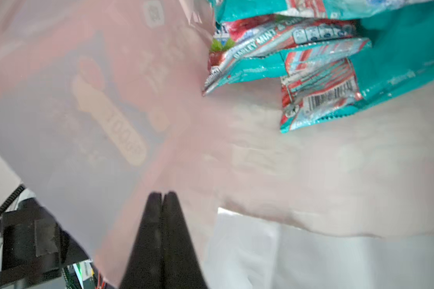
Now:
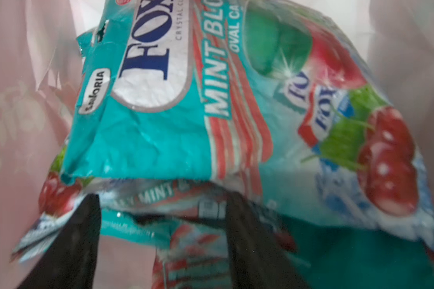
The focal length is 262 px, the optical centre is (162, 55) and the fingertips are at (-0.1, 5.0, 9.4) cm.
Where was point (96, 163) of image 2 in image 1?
[228, 15]
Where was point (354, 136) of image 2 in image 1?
out of view
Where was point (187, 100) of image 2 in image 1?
out of view
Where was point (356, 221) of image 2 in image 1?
[390, 2]
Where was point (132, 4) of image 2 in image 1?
out of view
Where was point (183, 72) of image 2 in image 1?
out of view
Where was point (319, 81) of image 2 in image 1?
out of view
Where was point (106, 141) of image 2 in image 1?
[230, 6]
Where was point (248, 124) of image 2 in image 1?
out of view
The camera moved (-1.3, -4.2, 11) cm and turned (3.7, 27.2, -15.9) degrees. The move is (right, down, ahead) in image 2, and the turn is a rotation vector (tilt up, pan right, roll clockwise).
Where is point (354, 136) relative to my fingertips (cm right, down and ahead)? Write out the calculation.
In image 1: out of view, so can't triangulate
Depth by eye ≈ 10.3 cm
Right of the camera ≈ 7.6 cm
Down from the camera ≈ 3.0 cm
From the fingertips = (right, down, depth) − fingertips = (7.6, 3.0, 10.3) − (-0.1, 5.0, 9.4) = (7.7, -2.0, 0.9) cm
Between the fingers? no
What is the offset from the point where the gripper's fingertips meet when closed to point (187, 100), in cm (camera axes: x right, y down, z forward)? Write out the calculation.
In image 1: out of view, so can't triangulate
Depth by eye ≈ 10.0 cm
Right of the camera = (x − centre x) × depth / focal length = (187 − 162) × 10.0 / 262 = 1.0 cm
Down from the camera = (y − centre y) × depth / focal length = (100 − 55) × 10.0 / 262 = 1.7 cm
From the fingertips = (right, down, depth) − fingertips = (1.0, 1.7, 10.0) − (-0.1, 5.0, 9.4) = (1.1, -3.3, 0.6) cm
Between the fingers? no
